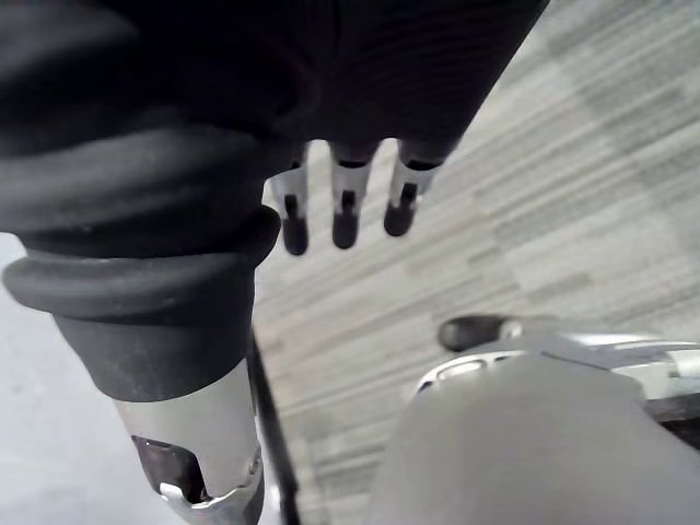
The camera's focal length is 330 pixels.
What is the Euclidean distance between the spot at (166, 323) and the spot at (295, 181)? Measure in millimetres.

about 93 millimetres

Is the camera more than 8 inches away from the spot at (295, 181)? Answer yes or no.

no

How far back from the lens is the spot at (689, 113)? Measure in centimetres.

about 46.8 centimetres

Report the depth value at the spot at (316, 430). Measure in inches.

about 26.8 inches

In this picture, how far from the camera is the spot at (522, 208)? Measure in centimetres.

about 55.4 centimetres

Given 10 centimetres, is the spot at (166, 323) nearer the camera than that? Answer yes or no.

yes

